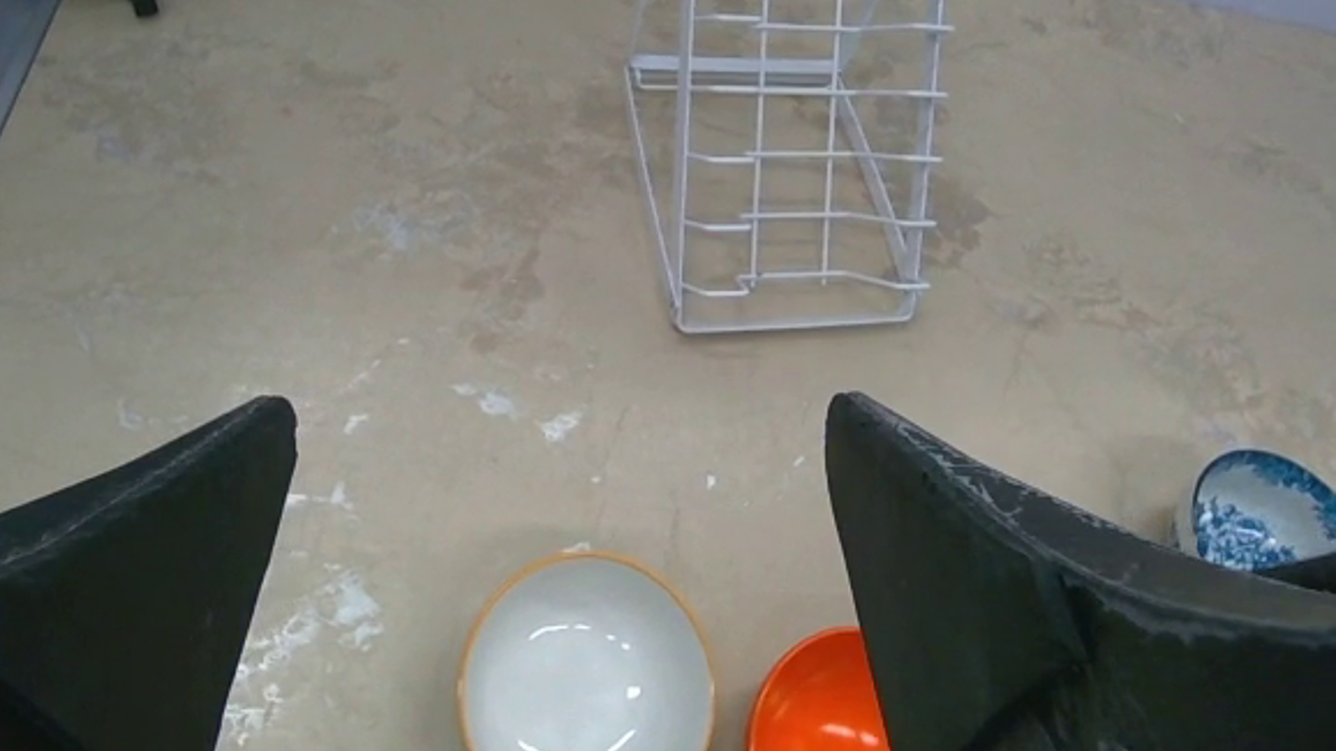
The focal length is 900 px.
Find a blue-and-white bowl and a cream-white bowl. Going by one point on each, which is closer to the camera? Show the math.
Blue-and-white bowl: pixel (1256, 509), depth ≈ 52.3 cm
Cream-white bowl: pixel (583, 682), depth ≈ 41.4 cm
Comparison: 41.4 < 52.3
Closer to the camera: cream-white bowl
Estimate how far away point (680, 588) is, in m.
0.459
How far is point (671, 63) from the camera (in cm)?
62.0
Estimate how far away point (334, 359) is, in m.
0.476
